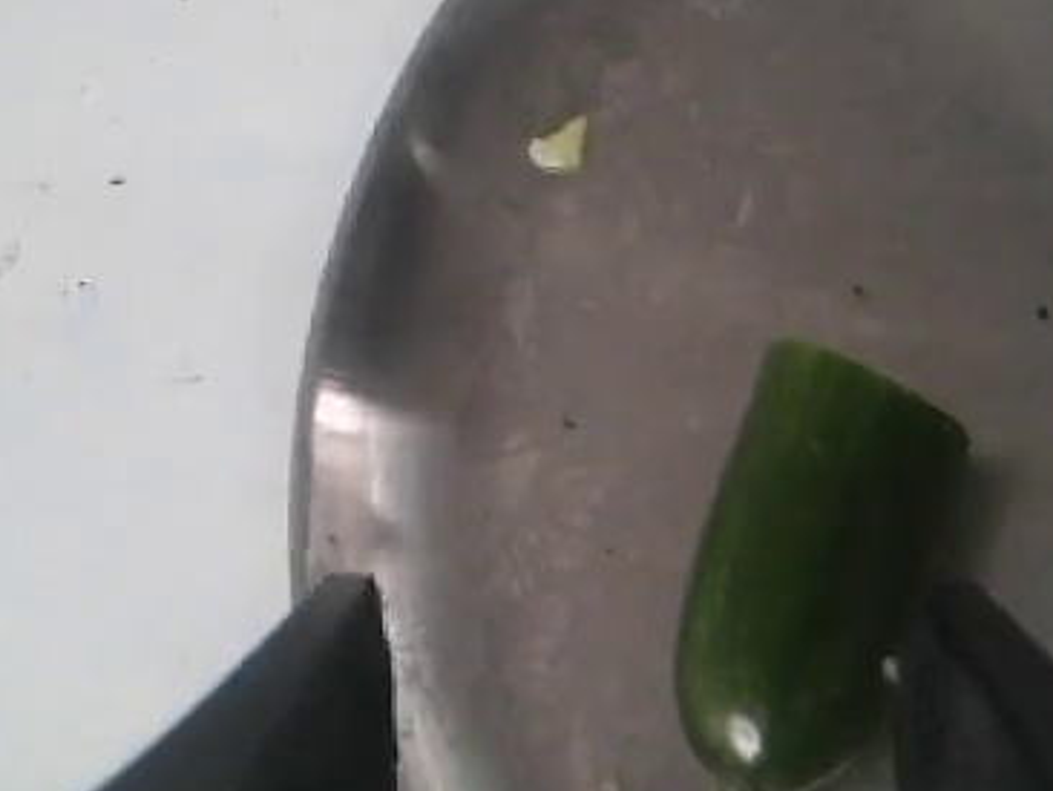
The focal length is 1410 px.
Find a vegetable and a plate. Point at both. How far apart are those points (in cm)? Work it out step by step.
Vegetable: pixel (841, 467), depth ≈ 17.1 cm
Plate: pixel (1051, 47), depth ≈ 20.5 cm
Gap across the image ≈ 6.7 cm
Depth gap = 20.5 - 17.1 = 3.4 cm
Distance = √(gap across the image² + depth gap²) = √(6.7² + 3.4²) = 7.5 cm
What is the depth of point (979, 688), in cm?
9.5
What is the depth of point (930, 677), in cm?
10.6
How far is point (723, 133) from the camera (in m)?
0.220
